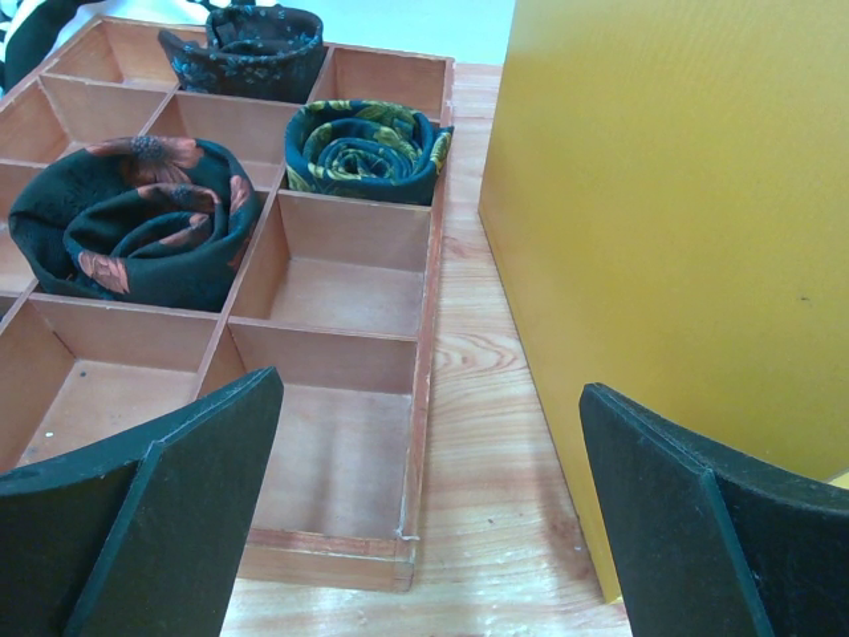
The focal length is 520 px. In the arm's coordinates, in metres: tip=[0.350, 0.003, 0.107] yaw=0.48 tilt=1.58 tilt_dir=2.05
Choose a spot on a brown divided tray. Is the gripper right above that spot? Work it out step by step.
Brown divided tray: at (332, 304)
Where the gripper would land: (422, 462)
Offset right in the image ~ -0.051 m
Offset up in the image ~ 0.109 m
Image right, in the arm's axes = (cos(yaw), sin(yaw)) = (cos(0.48), sin(0.48)) = (0.887, 0.462)
Image up, in the arm's axes = (-sin(yaw), cos(yaw)) = (-0.462, 0.887)
Move = offset right * image right + offset up * image up = -0.051 * (0.887, 0.462) + 0.109 * (-0.462, 0.887) = (-0.096, 0.073) m
Goal = tip + move = (0.350, 0.003) + (-0.096, 0.073) = (0.254, 0.076) m
Length of the move = sqrt((-0.096)**2 + 0.073**2) = 0.121 m
Lined up (within 0.02 m)? 0.121 >= 0.02, so no
